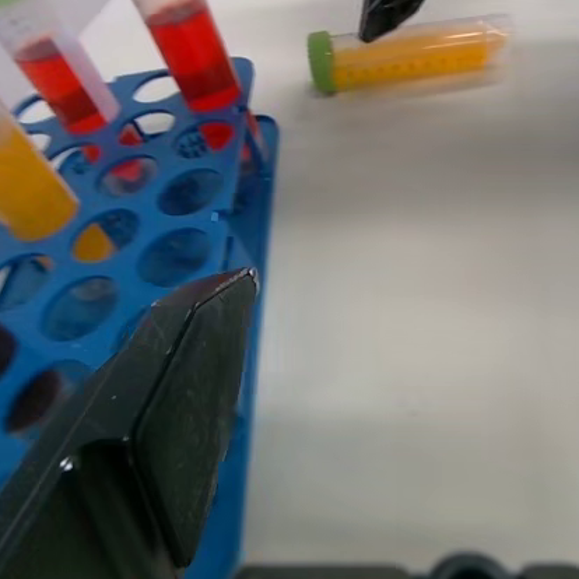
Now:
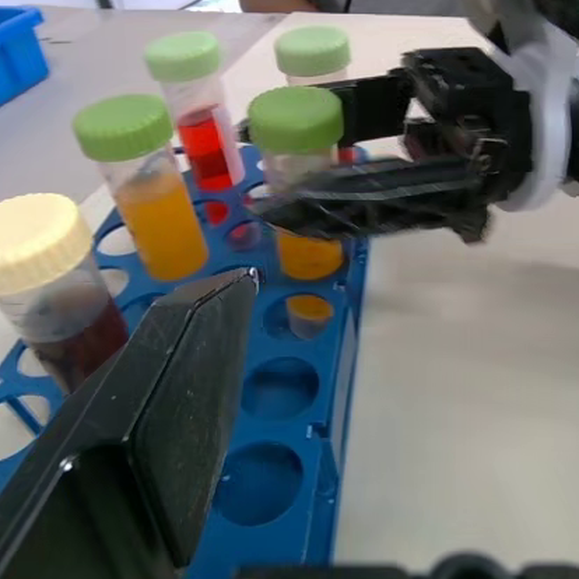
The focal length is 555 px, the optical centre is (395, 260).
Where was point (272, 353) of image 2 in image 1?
[150, 302]
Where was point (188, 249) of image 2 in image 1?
[49, 203]
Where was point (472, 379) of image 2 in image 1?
[390, 294]
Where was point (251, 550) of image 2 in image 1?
hidden
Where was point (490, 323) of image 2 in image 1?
[408, 231]
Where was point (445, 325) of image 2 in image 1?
[361, 240]
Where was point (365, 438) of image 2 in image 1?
[281, 374]
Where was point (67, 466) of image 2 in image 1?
on the gripper
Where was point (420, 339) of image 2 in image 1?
[334, 259]
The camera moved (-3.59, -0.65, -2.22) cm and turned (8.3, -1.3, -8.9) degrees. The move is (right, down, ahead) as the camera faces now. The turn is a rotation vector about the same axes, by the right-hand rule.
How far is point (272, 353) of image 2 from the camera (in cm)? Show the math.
Match in image 1: (150, 302)
Lens distortion: small
With the camera's turn undone = (150, 302) rotated by (-8.3, 1.3, 8.9) degrees = (151, 345)
Disparity in x = 151 - 272 = -121 px
Pixels from centre = 151 - 395 = -244 px
Depth = (focal length × move right - pixels from centre × move ahead) / disparity = (555 × (-3.59) - (-244) × (-2.22)) / (-121) = (-1992.45 - 541.68) / (-121) = -2534.13 / (-121) = 20.9 cm
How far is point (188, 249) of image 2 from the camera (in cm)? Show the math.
Match in image 1: (49, 203)
Lens distortion: small
With the camera's turn undone = (49, 203) rotated by (-8.3, 1.3, 8.9) degrees = (76, 233)
Disparity in x = 76 - 188 = -112 px
Pixels from centre = 76 - 395 = -319 px
Depth = (focal length × move right - pixels from centre × move ahead) / disparity = (555 × (-3.59) - (-319) × (-2.22)) / (-112) = (-1992.45 - 708.18) / (-112) = -2700.63 / (-112) = 24.1 cm
